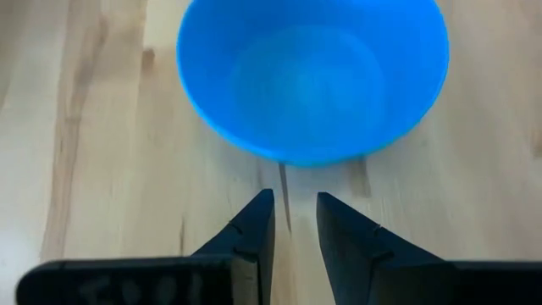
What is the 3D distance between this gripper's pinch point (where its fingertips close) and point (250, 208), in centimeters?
2.8

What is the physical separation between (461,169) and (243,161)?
4.57 inches

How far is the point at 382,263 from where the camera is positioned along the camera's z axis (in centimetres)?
5.7

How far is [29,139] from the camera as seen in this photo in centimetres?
16.3

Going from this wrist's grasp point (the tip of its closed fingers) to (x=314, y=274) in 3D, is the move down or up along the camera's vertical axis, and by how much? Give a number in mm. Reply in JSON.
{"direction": "down", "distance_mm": 38}

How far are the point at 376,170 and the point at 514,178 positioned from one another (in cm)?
7.0

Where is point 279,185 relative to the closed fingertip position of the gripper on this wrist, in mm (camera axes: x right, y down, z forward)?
(-7, -3, 37)

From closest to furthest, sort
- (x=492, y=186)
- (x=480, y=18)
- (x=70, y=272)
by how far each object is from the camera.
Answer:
1. (x=70, y=272)
2. (x=492, y=186)
3. (x=480, y=18)

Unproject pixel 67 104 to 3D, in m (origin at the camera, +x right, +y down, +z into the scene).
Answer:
(-0.129, -0.032, 0.170)

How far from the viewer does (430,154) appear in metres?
0.147

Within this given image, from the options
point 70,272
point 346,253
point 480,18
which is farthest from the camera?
point 480,18

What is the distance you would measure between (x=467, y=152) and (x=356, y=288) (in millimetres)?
119

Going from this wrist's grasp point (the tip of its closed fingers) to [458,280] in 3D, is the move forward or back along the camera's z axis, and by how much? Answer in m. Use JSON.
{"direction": "back", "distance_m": 0.073}

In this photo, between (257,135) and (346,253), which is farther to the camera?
(257,135)

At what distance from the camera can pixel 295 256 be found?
13.4cm

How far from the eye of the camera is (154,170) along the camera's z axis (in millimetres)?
153

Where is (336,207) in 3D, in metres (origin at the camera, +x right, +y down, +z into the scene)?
(0.021, 0.017, 0.090)

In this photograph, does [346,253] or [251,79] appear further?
[251,79]

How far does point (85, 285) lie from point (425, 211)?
144 millimetres

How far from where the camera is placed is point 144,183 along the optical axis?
0.151 metres

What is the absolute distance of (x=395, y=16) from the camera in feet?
0.459

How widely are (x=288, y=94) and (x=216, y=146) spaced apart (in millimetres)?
51

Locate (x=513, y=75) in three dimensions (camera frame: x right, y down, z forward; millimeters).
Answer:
(142, -47, 160)

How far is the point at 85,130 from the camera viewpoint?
16.3cm

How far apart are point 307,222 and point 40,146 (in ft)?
0.534

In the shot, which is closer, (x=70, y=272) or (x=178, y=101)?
(x=70, y=272)

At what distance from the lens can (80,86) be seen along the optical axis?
0.174 m
